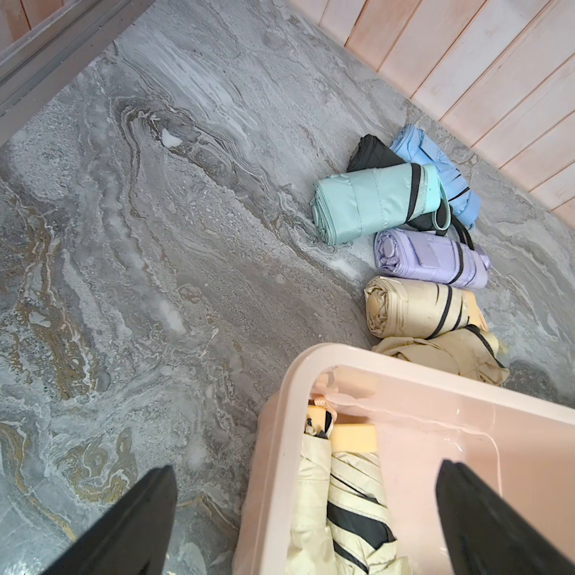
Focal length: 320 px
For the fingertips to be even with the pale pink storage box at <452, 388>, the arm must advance 3.8in.
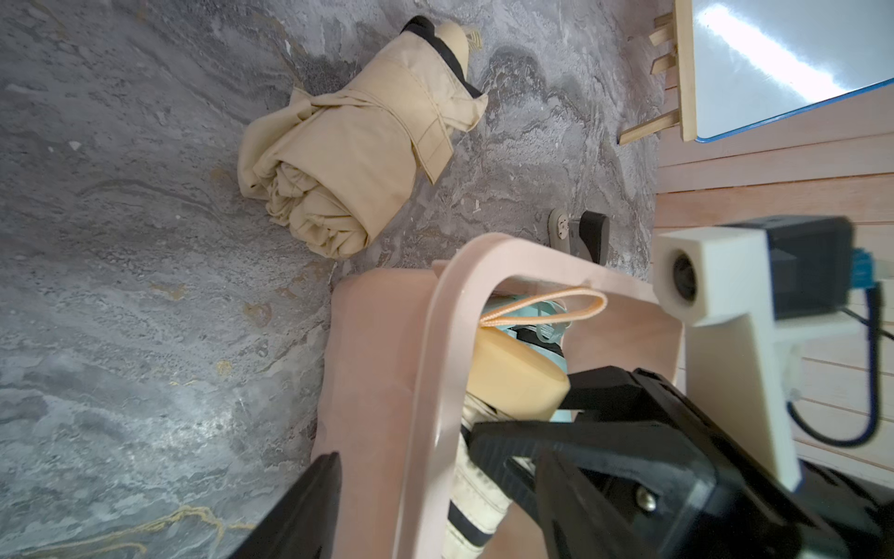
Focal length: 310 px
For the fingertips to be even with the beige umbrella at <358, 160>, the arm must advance 4.1in.
